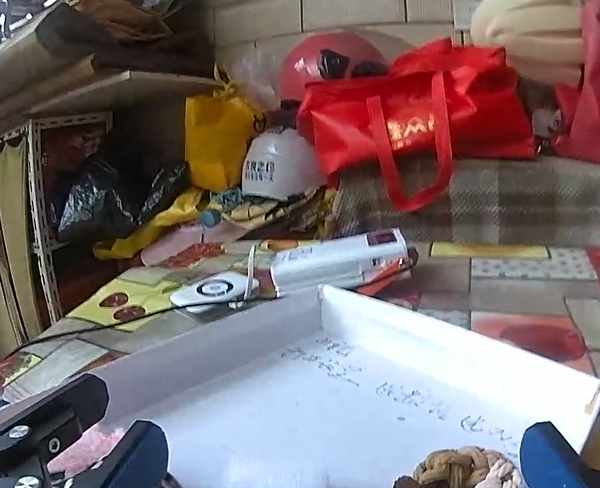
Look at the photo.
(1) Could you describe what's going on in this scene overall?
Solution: Dark gripper parts reach in from the bottom of the view towards a shallow white box with handwriting inside. It sits on a colourful patterned tablecloth in a cluttered room. Bags, helmet-like items and other belongings are piled up behind it.
(2) From this vantage point, how far off is point (176, 107)? (in inches)
Solution: 44.8 in
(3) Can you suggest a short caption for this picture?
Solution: Robot gripper over a cluttered table
(4) What distance separates the white tray @ (458, 345) from the camera? (in inches)
Solution: 10.3 in
(5) Measure the straight-line distance from the white tray @ (458, 345) to point (119, 85). (in inches)
Solution: 32.6 in
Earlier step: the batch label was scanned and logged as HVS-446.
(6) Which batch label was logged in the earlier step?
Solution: The batch label was logged as HVS-446.
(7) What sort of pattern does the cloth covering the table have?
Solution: Colourful patchwork of rectangles
